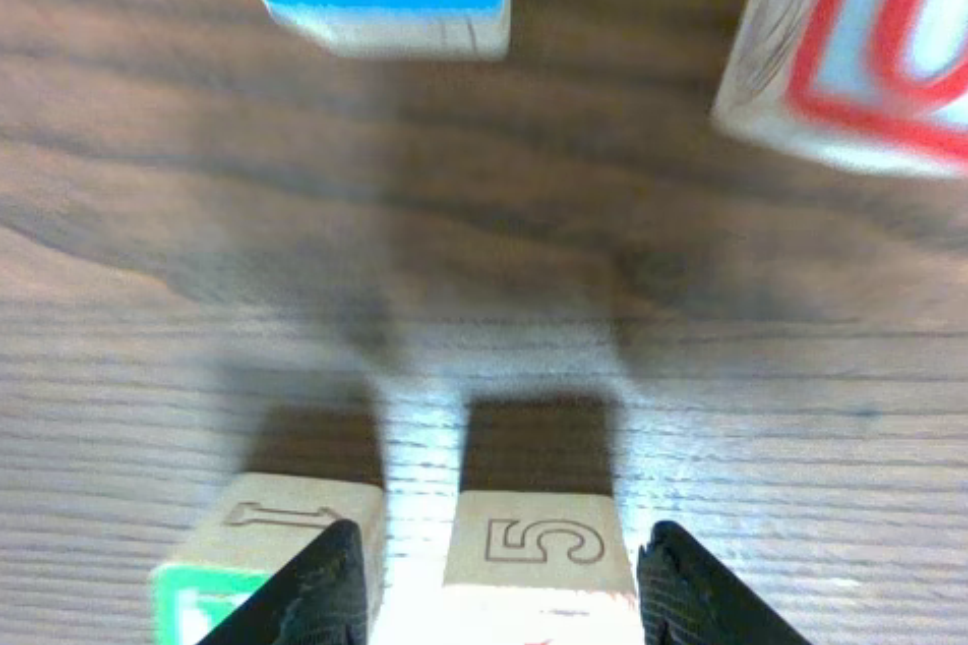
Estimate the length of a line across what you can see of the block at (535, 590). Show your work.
True size ≈ 2.7 cm
Opposite edges: (444, 592), (633, 588)
Size in pixels = √((633 − 444)² + (592 − 588)²) = 189 px
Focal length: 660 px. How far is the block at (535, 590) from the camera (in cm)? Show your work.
Distance from the camera = focal length × true size / size in pixels = 660 × 2.7 / 189 = 9.4 cm
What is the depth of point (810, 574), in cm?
12.9
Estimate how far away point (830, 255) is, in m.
0.113
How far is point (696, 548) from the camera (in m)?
0.082
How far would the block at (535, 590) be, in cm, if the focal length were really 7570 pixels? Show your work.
Distance from the camera = focal length × true size / size in pixels = 7570 × 2.7 / 189 = 108.1 cm
